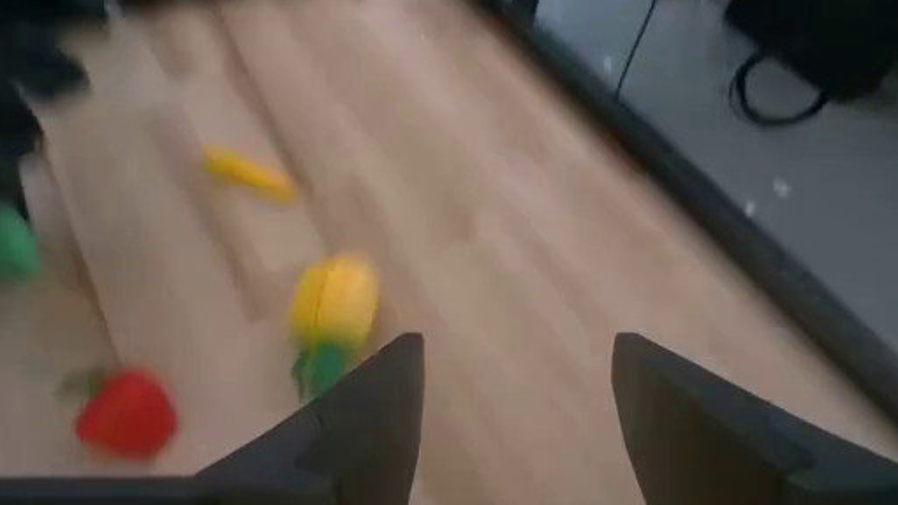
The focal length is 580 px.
Query: to point at the red strawberry at (x=127, y=419) how must the gripper move in left right and up down
I need it in centimetres.
Result: left: 17.8, down: 11.7
Query: Quick one: depth of the red strawberry at (x=127, y=419)? I need it in centimetres. Just the number.
Result: 27.5
